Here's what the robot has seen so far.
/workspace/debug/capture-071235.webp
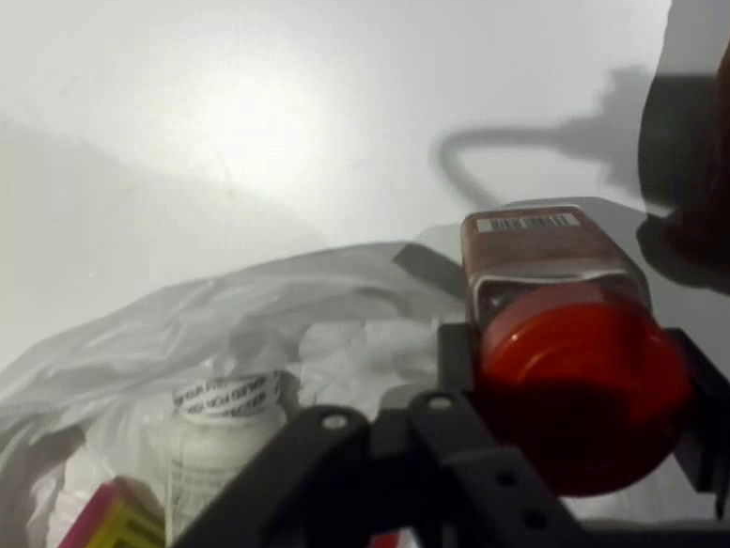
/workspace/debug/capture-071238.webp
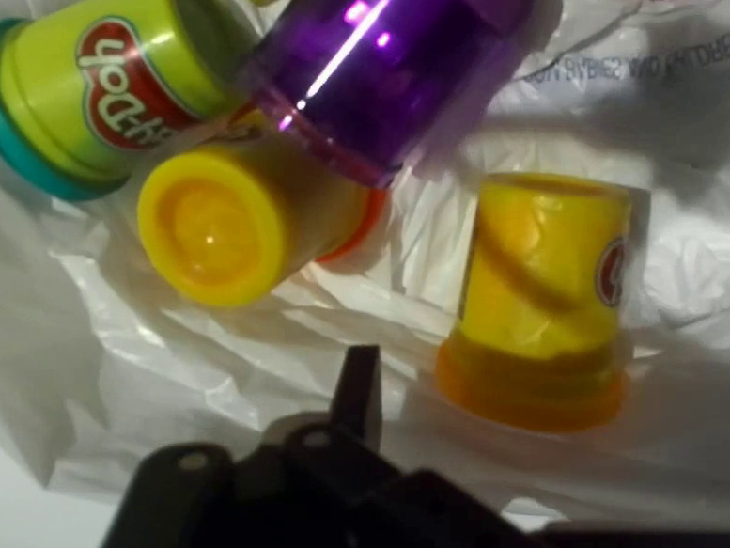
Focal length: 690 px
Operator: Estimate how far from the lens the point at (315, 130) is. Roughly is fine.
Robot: 15 cm
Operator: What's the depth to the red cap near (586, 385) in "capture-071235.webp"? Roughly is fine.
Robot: 13 cm
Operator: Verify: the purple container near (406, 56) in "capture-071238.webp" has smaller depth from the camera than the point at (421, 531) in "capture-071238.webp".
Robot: no
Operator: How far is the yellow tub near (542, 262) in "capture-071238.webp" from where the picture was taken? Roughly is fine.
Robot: 15 cm
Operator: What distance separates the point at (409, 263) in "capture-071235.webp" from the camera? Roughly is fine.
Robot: 28 cm
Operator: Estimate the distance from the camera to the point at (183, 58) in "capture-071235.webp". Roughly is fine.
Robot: 28 cm
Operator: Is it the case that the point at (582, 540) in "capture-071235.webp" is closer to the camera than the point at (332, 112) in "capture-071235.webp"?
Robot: yes
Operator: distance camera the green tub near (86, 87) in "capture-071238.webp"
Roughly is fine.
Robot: 17 cm
